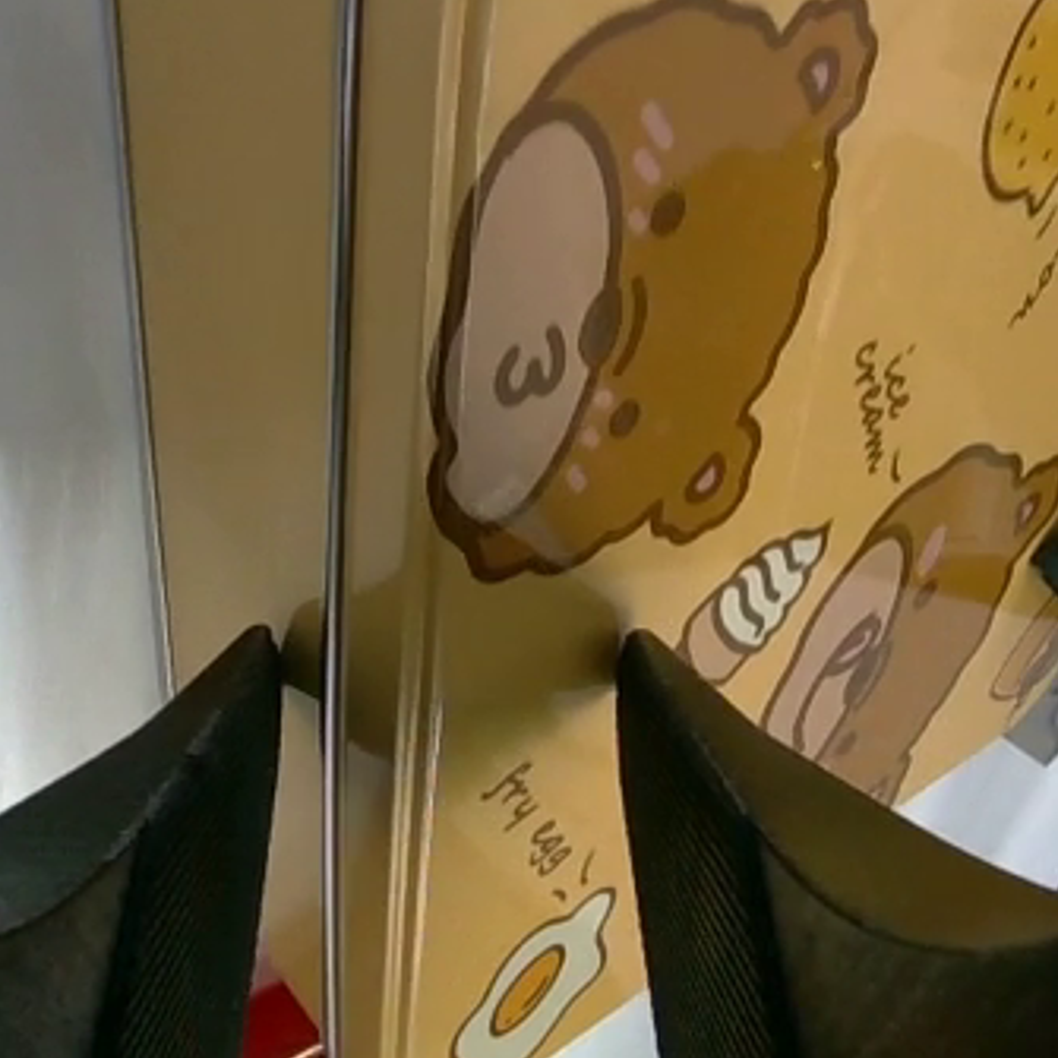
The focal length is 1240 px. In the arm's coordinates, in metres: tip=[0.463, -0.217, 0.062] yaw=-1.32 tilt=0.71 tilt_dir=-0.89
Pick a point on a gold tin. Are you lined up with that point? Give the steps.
Gold tin: at (699, 178)
Spot straight below the gripper: (445, 660)
Gap right in the picture ~ 0.017 m
Gap up in the picture ~ 0.060 m
Picture right, in the arm's axes = (cos(yaw), sin(yaw)) = (cos(-1.32), sin(-1.32)) = (0.248, -0.969)
Picture up, in the arm's axes = (-sin(yaw), cos(yaw)) = (0.969, 0.248)
Move = gap right * picture right + gap up * picture up = 0.017 * (0.248, -0.969) + 0.060 * (0.969, 0.248) = (0.062, -0.002) m
Goal = tip + move = (0.463, -0.217) + (0.062, -0.002) = (0.525, -0.219) m
Length of the move = sqrt(0.062**2 + (-0.002)**2) = 0.062 m
Lined up (within 0.02 m)? 0.062 >= 0.02, so no
